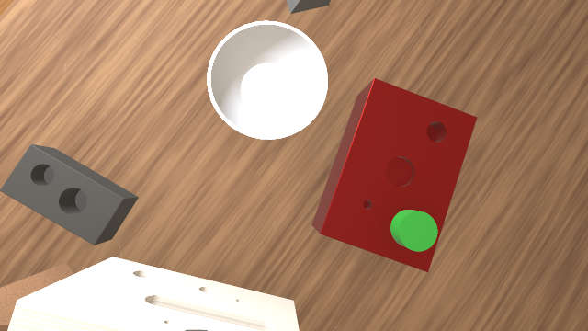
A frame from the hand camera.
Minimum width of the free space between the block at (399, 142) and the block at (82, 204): 154 millimetres
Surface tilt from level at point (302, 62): 52°
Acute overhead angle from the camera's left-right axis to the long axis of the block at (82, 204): 31°
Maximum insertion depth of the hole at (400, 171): 5 millimetres
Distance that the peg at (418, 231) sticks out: 16 millimetres
